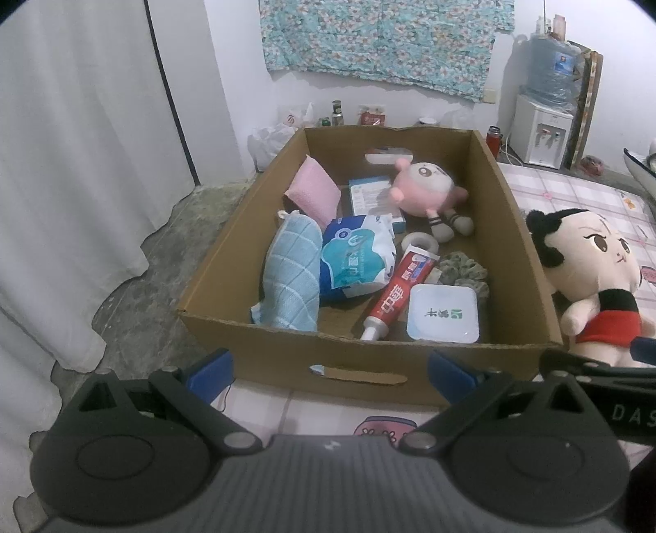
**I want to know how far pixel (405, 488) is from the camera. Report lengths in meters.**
About 0.045 meters

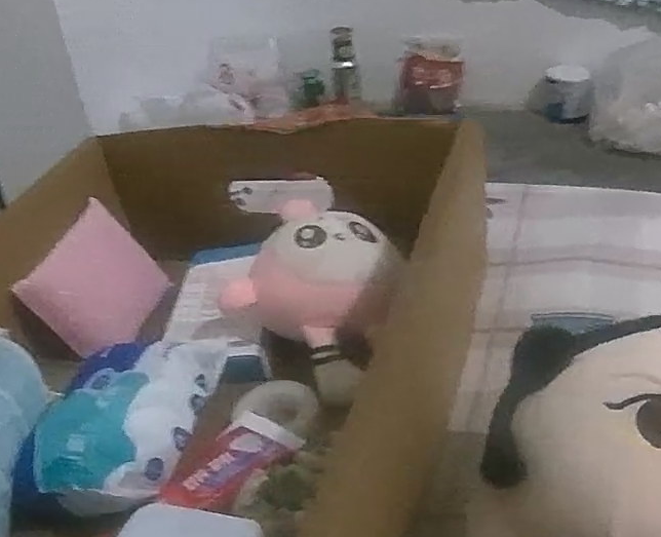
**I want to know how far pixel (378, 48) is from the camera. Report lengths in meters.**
About 1.812 meters

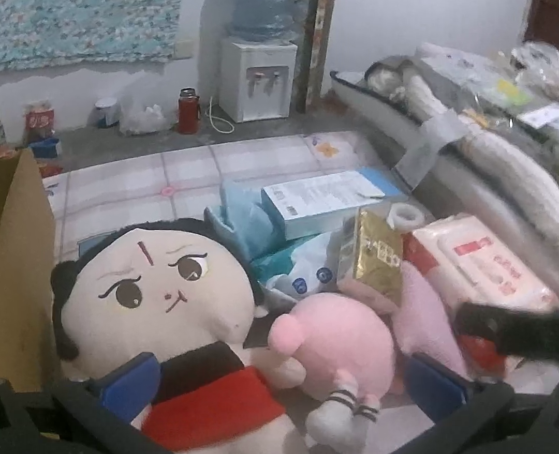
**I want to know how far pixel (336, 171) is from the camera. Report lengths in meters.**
About 0.563 meters

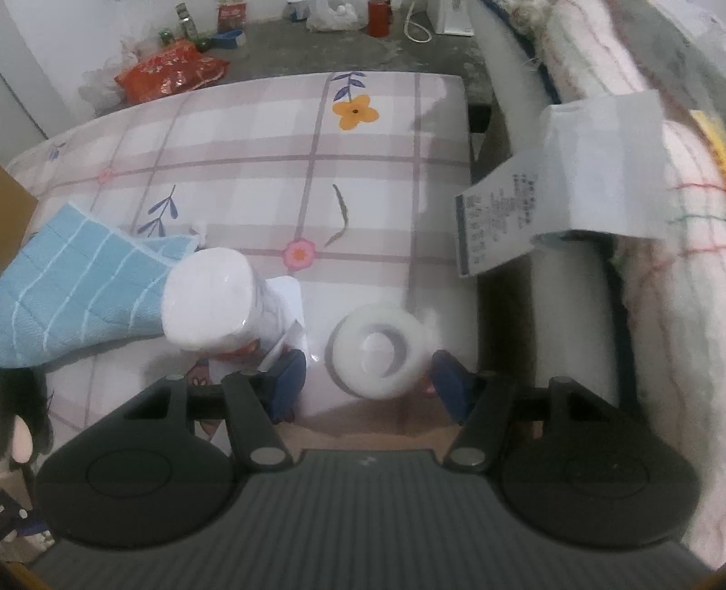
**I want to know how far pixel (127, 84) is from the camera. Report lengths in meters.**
About 0.811 meters

